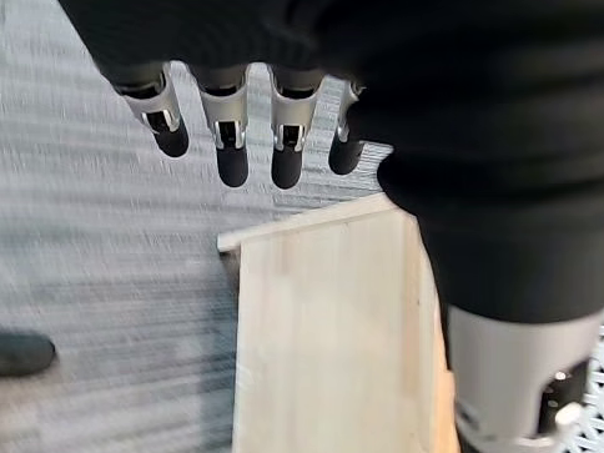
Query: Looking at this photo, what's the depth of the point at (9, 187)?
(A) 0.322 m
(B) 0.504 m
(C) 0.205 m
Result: B
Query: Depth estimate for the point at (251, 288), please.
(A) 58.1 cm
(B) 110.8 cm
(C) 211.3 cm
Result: A
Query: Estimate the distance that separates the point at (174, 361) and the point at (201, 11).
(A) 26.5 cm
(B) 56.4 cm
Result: B
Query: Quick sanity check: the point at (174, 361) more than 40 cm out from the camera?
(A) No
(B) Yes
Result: B
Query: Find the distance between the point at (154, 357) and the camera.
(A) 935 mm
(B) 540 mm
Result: B
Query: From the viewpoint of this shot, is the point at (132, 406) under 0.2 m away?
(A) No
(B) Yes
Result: A
